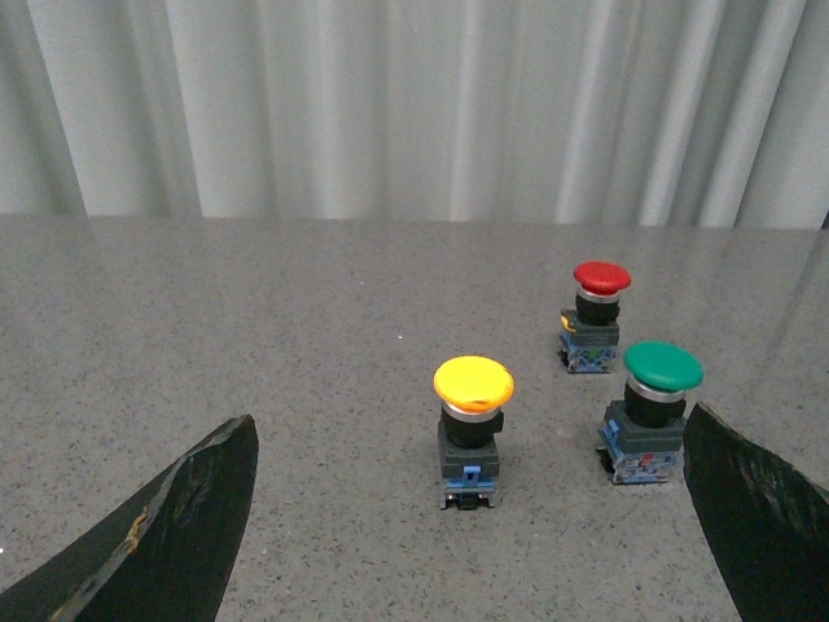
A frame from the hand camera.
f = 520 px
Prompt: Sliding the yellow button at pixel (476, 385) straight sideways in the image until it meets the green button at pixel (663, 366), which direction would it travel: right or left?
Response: right

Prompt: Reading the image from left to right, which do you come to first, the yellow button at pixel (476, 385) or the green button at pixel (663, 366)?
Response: the yellow button

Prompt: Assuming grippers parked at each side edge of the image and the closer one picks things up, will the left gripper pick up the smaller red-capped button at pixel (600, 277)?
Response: no

